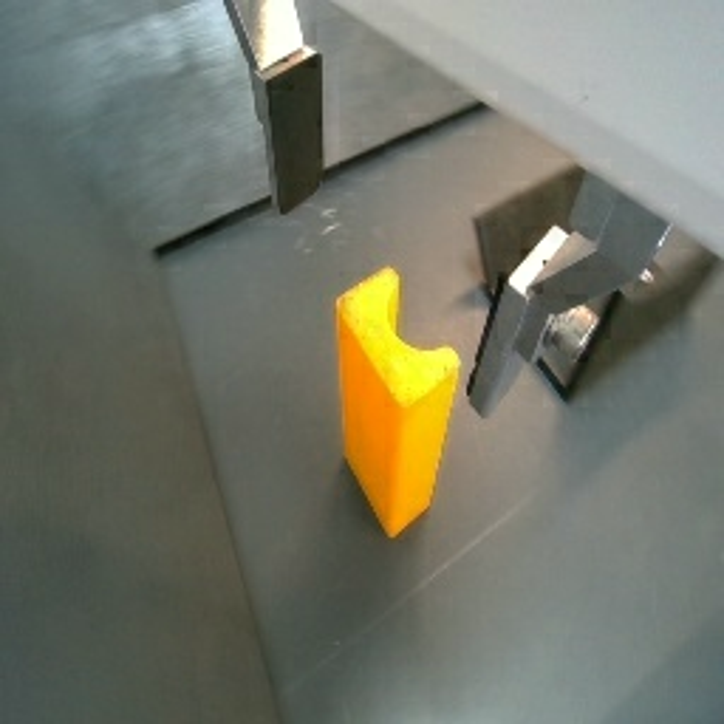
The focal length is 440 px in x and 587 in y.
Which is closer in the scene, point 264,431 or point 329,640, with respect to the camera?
point 329,640

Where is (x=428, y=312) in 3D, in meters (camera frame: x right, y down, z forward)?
(0.053, -0.028, 0.311)

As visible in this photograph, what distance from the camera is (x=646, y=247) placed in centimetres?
8.5

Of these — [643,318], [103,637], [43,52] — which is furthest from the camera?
[43,52]

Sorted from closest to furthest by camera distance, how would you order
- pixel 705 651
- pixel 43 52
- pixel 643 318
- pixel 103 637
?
pixel 103 637 < pixel 705 651 < pixel 643 318 < pixel 43 52

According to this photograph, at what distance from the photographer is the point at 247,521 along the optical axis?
0.245 metres

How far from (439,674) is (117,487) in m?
0.164

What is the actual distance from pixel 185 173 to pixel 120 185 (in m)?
0.046

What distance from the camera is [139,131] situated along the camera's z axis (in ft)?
1.062

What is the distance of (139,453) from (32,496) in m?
0.052

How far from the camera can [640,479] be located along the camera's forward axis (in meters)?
0.253

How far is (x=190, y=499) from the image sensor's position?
8.95 inches

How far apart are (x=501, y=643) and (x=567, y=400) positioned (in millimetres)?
121

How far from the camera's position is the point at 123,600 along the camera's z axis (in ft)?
0.570

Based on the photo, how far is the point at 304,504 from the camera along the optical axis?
0.249m

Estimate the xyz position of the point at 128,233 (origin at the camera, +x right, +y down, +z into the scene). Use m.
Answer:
(-0.164, -0.072, 0.321)

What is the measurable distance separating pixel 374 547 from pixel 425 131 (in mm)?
293

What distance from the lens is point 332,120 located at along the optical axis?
36.7 cm

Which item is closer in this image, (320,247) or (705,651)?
(705,651)

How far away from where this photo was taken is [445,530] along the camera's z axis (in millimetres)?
242

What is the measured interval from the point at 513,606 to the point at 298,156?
7.53 inches

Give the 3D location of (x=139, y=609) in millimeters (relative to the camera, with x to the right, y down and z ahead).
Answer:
(-86, 74, 177)
